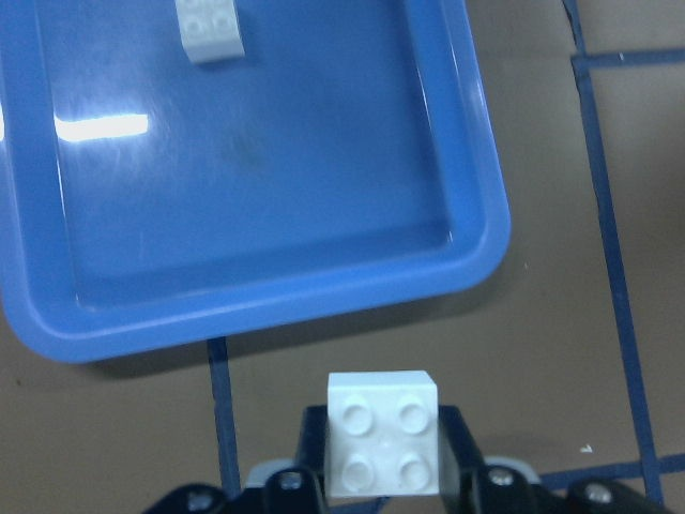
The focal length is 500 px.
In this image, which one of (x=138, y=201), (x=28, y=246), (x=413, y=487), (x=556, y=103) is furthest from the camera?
(x=556, y=103)

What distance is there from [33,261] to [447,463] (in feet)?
0.767

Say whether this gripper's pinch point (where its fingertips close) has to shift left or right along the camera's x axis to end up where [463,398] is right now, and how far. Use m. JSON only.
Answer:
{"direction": "right", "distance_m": 0.056}

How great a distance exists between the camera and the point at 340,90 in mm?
296

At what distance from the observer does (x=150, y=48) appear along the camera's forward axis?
292 millimetres

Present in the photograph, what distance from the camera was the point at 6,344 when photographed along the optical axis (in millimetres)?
273

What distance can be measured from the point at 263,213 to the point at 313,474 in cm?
19.4

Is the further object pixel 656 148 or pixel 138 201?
pixel 656 148

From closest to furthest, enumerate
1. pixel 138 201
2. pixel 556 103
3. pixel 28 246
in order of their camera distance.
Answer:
pixel 28 246 < pixel 138 201 < pixel 556 103

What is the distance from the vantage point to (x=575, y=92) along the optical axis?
1.002 ft

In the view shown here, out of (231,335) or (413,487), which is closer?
(413,487)

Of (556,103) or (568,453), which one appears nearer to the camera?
(568,453)

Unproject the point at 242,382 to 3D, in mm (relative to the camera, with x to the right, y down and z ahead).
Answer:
(-57, 70, 278)

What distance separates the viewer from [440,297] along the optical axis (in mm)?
288

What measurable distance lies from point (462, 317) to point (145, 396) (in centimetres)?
18.4

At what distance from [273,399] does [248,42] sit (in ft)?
0.685

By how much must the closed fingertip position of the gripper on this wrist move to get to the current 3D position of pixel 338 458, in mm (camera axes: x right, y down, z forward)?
(-13, -7, -36)

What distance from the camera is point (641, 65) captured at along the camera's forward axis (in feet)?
1.015

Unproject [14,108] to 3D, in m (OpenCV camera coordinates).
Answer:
(-0.177, -0.080, 0.266)

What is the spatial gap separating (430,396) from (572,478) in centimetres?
19.5

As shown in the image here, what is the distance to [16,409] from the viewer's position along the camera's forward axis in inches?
10.62

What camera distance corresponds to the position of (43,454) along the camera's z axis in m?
0.268

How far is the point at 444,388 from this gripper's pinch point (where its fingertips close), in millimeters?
132

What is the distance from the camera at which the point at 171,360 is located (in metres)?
0.277

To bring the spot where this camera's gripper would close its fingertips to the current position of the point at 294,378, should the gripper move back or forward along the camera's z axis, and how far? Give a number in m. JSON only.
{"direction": "forward", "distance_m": 0.119}

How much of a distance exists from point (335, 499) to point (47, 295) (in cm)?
21.8

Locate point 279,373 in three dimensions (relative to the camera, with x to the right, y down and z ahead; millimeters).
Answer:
(-36, 65, 279)
